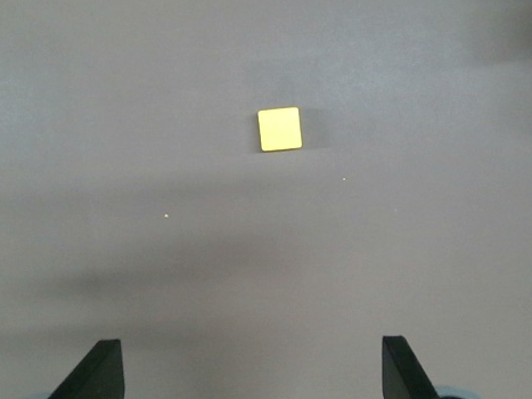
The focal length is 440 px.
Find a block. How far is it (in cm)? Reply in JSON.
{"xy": [280, 131], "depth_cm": 54.0}
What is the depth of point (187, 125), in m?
0.583
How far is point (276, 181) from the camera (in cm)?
59.0
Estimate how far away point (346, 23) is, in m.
0.559
